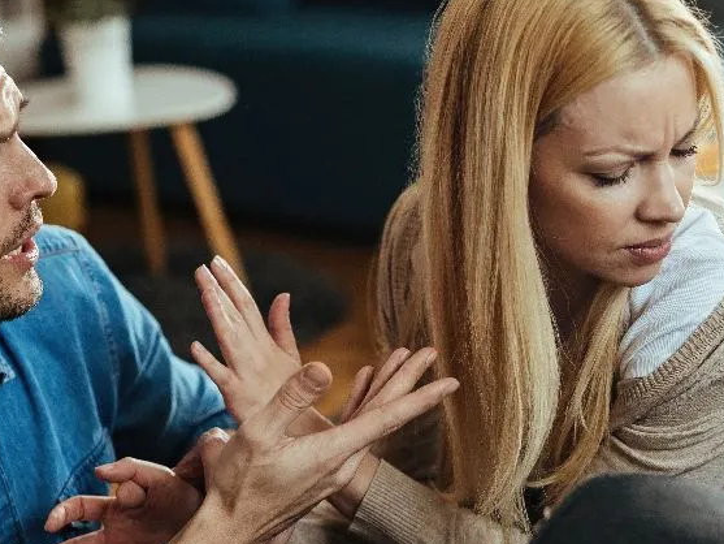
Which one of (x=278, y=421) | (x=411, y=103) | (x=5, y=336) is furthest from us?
(x=411, y=103)

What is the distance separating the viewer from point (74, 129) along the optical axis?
3.80 meters

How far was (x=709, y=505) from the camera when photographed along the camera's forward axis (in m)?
0.86

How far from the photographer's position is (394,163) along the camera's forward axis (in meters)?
4.34

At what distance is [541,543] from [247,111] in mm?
3898

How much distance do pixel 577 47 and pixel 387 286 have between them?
0.36 metres

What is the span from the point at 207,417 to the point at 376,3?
3479mm

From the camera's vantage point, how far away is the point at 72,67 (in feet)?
13.3

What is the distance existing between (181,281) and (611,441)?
110 inches

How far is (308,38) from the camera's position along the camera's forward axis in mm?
4597

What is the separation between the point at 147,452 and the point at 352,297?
239cm

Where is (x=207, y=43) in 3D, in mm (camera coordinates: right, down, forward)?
(-421, -620, 4790)

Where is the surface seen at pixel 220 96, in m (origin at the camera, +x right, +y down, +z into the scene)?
(-0.33, -0.40, 4.07)

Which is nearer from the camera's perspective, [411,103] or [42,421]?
[42,421]

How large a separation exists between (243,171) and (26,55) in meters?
0.90

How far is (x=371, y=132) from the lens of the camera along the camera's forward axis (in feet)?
14.4

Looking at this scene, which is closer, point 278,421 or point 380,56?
point 278,421

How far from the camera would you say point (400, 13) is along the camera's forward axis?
491 cm

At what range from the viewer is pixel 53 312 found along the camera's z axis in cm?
159

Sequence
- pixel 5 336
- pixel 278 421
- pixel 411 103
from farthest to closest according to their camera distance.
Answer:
pixel 411 103
pixel 5 336
pixel 278 421

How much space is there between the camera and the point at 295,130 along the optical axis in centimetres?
459

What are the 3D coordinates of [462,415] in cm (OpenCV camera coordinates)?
(8, 12, 148)

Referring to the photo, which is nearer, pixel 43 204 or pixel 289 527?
pixel 289 527
